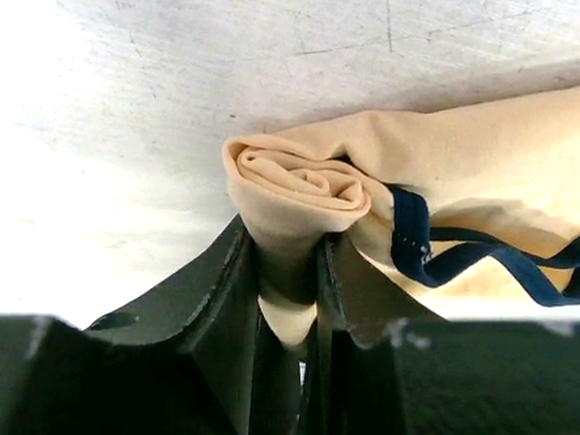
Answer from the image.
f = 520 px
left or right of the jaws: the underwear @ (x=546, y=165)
Right.
